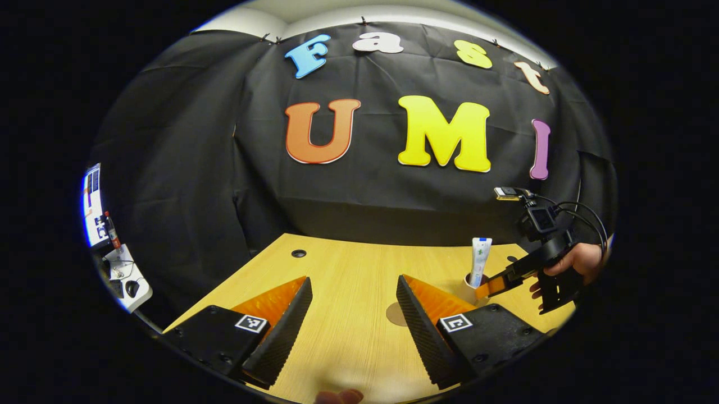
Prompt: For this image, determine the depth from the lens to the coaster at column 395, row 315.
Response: 11.6 inches.

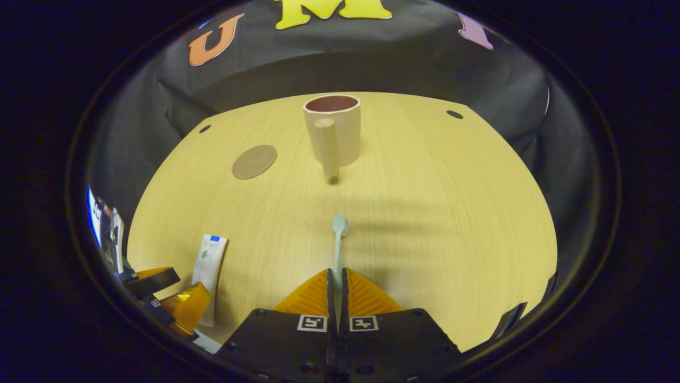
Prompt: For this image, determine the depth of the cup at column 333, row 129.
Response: 6.5 inches.

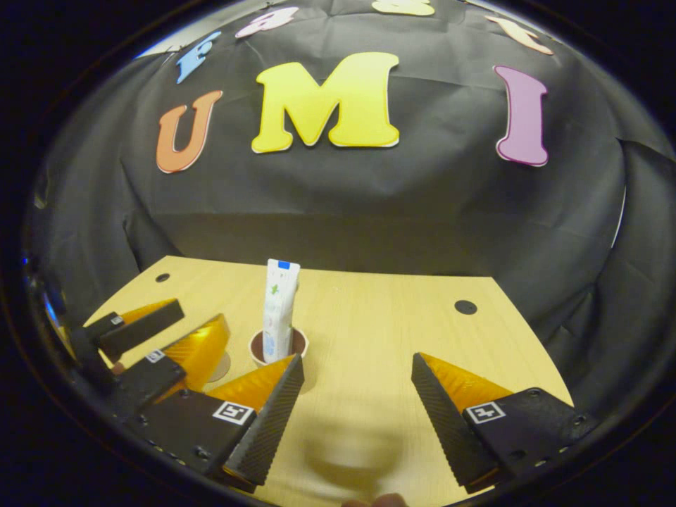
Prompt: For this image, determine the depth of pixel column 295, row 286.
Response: 10.1 inches.

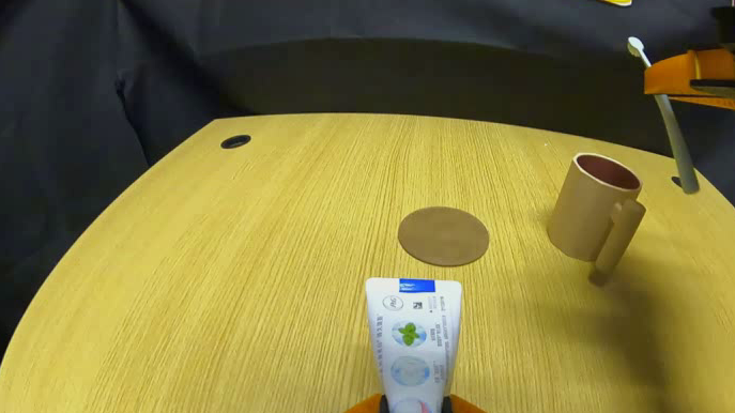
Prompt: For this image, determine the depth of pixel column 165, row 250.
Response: 12.0 inches.

